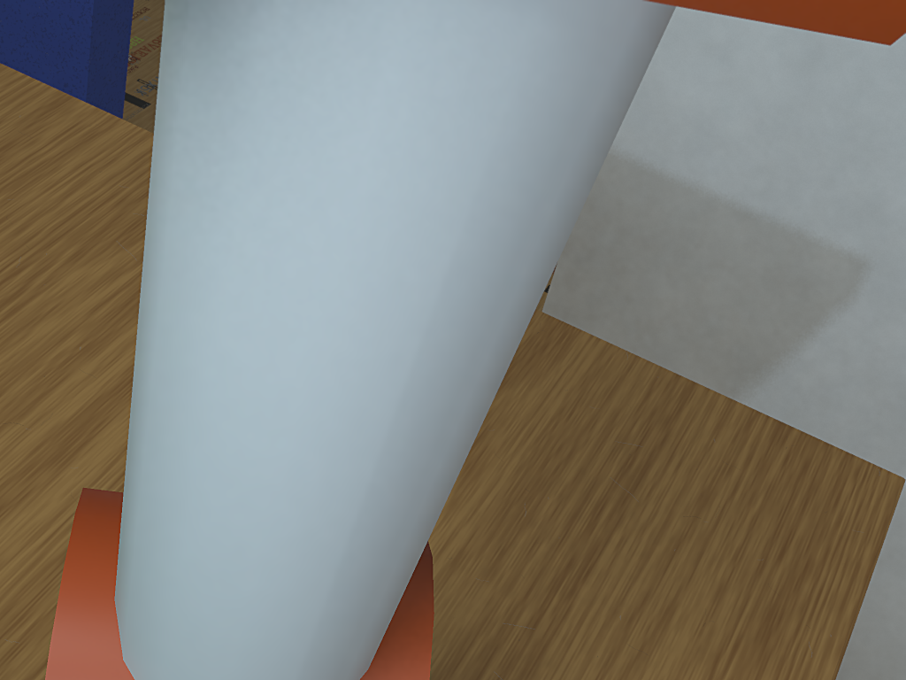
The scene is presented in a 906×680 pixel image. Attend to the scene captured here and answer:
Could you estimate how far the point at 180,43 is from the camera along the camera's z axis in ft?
0.723

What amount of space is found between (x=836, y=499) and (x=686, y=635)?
14.6 cm

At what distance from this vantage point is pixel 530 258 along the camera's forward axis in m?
0.239

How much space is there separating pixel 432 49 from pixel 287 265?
53mm

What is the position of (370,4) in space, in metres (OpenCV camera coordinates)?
(-0.010, -0.039, 0.185)

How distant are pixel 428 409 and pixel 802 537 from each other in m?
0.577

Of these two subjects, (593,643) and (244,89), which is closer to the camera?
(244,89)

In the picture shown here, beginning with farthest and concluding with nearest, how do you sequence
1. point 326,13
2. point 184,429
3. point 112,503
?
point 112,503 → point 184,429 → point 326,13

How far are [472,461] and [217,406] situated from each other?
0.533 meters

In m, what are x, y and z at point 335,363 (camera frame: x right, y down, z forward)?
(-0.018, 0.004, 0.249)

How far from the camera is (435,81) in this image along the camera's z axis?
19.4 cm

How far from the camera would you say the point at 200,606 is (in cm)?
34.1

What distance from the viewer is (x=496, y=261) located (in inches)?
9.22

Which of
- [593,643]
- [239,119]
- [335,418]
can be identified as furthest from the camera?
[593,643]

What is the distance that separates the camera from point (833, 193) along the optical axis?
4.417 ft

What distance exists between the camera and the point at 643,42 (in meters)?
0.209

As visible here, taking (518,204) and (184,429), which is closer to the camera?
(518,204)

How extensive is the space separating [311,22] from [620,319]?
1.325 metres

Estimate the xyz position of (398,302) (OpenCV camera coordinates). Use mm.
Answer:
(-8, -6, 235)

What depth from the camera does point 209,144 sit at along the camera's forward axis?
8.83 inches

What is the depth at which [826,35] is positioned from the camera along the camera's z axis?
50.34 inches

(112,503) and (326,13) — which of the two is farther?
(112,503)
